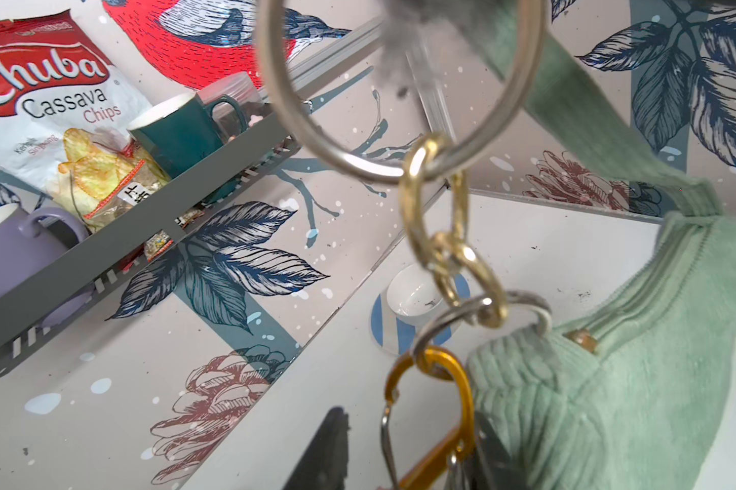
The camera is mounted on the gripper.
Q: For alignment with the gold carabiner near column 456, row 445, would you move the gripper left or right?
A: right
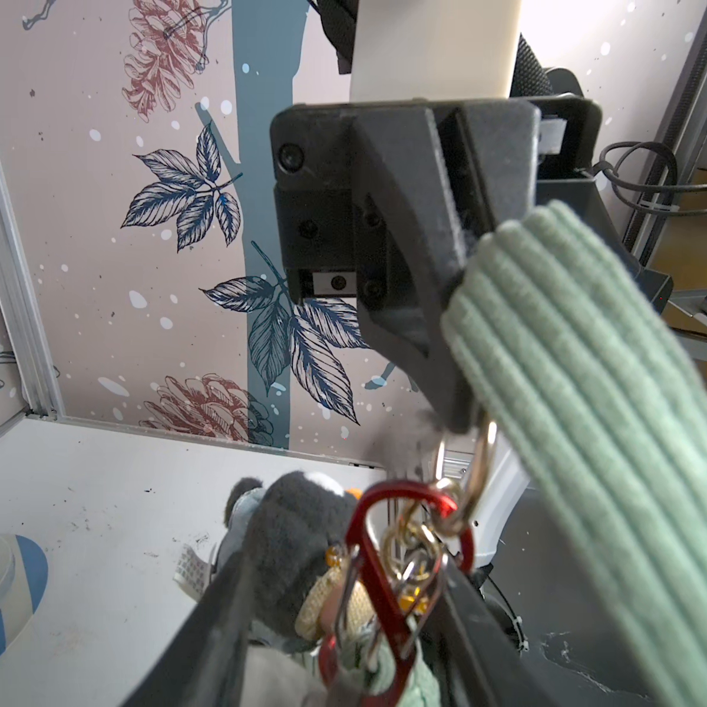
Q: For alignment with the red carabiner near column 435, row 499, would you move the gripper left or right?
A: right
